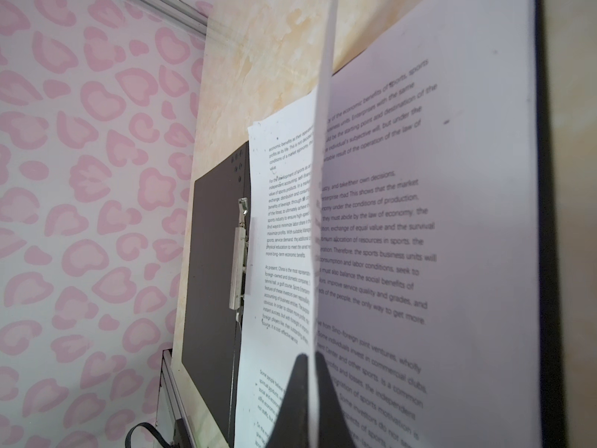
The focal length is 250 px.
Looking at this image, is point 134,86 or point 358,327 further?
point 134,86

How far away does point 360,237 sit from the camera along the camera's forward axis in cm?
13.9

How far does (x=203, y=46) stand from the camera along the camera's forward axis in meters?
0.631

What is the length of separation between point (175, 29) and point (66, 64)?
232 millimetres

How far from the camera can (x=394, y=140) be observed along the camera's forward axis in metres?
0.125

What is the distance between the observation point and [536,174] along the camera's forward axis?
3.14 inches

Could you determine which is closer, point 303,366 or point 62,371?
point 303,366

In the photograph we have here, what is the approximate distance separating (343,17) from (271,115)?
10.3 centimetres

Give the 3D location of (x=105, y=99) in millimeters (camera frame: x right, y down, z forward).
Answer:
(-396, -239, 531)

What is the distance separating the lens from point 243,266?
24.0 centimetres

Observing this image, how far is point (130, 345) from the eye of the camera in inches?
22.55

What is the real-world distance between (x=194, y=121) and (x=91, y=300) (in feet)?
1.417

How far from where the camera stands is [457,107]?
0.101 metres

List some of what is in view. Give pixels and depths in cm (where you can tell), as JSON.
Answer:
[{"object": "metal clip", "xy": [240, 263], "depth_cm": 23.5}, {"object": "top sheet", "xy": [320, 194]}]

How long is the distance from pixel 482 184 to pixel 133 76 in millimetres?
689

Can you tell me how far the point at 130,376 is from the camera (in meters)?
0.575

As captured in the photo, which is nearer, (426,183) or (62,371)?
(426,183)

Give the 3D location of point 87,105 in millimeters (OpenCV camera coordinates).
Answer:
(-420, -220, 517)
